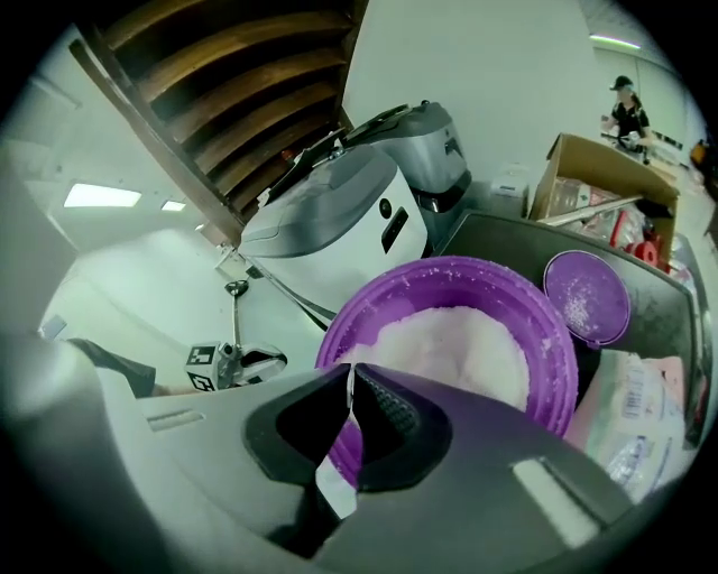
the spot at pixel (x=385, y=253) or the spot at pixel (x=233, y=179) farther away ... the spot at pixel (x=233, y=179)
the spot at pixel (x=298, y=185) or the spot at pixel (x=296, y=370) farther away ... the spot at pixel (x=296, y=370)
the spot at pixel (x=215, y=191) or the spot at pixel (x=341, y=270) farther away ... the spot at pixel (x=215, y=191)
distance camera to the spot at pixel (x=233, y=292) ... 3212 mm
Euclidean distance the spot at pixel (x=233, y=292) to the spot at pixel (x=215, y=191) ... 3001 mm
